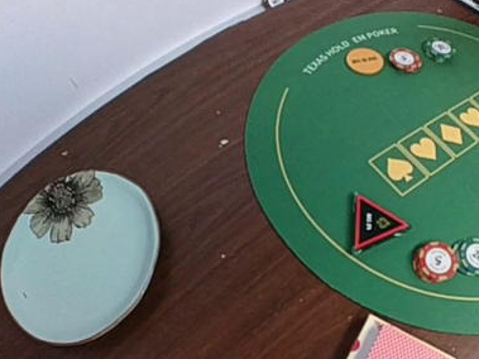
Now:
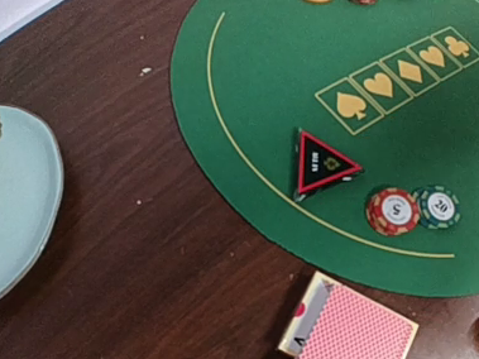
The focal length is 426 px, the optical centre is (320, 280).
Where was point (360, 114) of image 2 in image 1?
[408, 177]
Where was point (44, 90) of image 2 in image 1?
[137, 158]
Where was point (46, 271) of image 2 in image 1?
[145, 310]
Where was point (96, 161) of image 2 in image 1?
[186, 220]
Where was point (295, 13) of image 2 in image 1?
[348, 85]
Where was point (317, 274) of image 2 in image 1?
[371, 317]
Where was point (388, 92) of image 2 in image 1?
[432, 155]
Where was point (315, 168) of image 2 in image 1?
[369, 227]
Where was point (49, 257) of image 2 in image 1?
[148, 299]
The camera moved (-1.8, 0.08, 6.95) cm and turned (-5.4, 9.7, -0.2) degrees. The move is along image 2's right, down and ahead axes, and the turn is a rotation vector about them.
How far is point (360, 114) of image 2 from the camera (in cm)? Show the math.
In image 1: (408, 177)
Lens distortion: too large to triangulate
Estimated depth ≈ 38.2 cm
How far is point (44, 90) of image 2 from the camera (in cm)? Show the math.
In image 1: (137, 158)
Lens distortion: too large to triangulate
Estimated depth ≈ 32.8 cm
